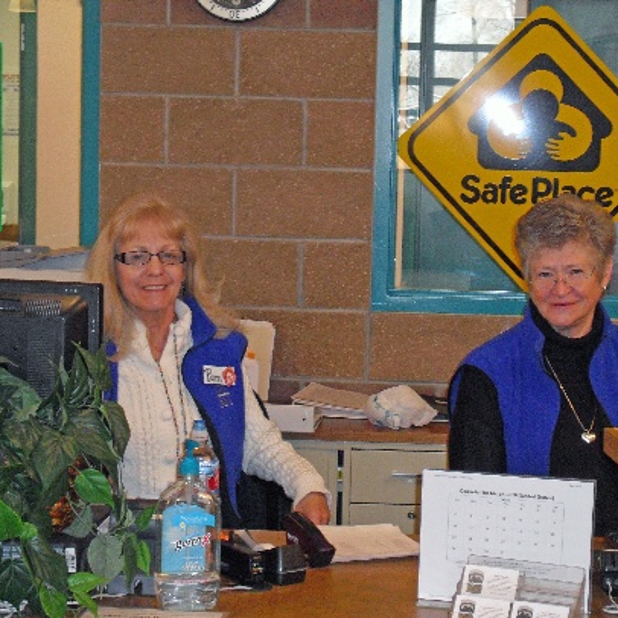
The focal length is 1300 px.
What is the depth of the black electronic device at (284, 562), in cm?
220.3
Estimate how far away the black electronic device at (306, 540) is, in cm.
235.0
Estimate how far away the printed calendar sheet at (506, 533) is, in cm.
205.1
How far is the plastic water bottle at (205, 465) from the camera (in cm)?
217.6
